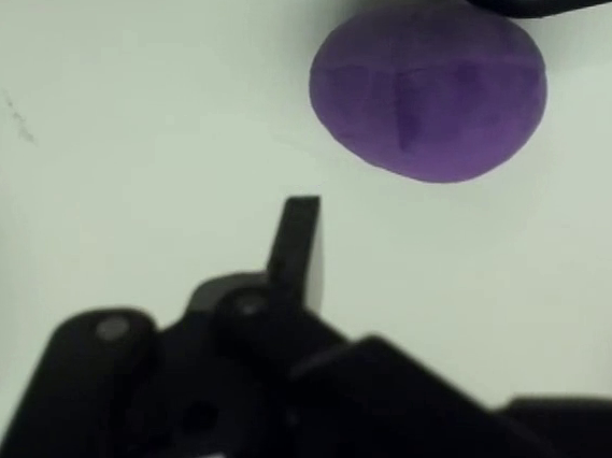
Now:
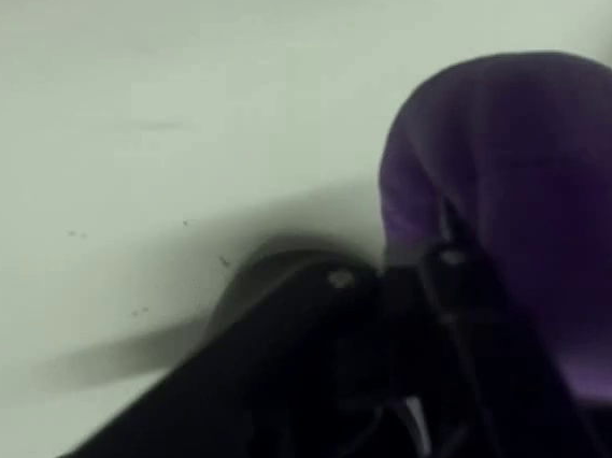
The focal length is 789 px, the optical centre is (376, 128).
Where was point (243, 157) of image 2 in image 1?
hidden
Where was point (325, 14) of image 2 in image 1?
[406, 247]
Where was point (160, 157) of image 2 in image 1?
hidden
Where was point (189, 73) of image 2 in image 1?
hidden
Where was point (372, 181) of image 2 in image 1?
hidden
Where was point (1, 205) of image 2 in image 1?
hidden
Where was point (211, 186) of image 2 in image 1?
hidden
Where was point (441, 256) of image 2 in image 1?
on the gripper
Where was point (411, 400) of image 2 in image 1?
on the gripper
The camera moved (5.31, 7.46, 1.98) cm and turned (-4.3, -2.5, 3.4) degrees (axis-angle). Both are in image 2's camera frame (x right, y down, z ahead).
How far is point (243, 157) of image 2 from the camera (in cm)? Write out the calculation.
Same point in image 1: hidden, so can't triangulate
Estimated depth: about 37.1 cm
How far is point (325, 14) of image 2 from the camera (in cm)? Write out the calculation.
Same point in image 1: (406, 247)
Lens distortion: small
Corrected for the turn = (406, 247) rotated by (4.3, 2.5, -3.4) degrees = (445, 184)
Shift in y = 184 - 14 = 170 px
Pixels from centre = 184 - 128 = 56 px
Depth = (focal length * move down - pixels from centre * move ahead) / shift = (789 * 7.46 - 56 * 1.98) / 170 = (5885.94 - 110.88) / 170 = 5775.06 / 170 = 34.0 cm
